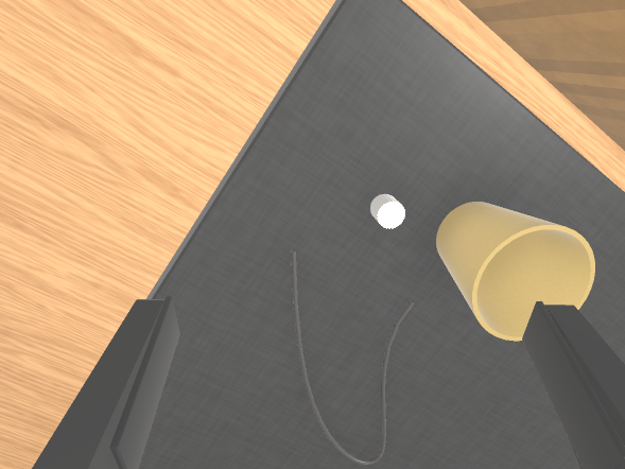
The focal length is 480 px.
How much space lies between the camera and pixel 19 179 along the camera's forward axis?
1051 millimetres

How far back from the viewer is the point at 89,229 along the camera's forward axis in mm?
1117

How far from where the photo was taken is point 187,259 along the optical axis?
0.339 metres

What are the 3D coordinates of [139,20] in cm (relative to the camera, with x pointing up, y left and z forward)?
(44.1, 35.7, 97.8)

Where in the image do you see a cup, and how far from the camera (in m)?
[514, 267], 0.356 m

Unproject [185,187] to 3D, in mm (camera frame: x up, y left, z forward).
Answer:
(111, 301, 1118)

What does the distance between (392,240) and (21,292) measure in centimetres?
111.0

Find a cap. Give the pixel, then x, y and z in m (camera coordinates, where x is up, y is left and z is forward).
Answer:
[387,211], at (0.016, -0.052, 0.331)

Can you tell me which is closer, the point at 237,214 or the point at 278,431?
the point at 237,214

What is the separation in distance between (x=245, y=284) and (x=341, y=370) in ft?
0.377

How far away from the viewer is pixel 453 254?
326 mm

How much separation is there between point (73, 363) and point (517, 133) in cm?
125.5

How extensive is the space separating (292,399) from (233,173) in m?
0.200

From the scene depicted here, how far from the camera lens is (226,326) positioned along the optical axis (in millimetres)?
365

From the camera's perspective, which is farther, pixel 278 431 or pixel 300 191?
pixel 278 431

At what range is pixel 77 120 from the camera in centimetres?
102.7

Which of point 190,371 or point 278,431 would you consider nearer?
point 190,371

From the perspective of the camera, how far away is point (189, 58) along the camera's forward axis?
1.019 m

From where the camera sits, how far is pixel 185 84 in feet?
3.400
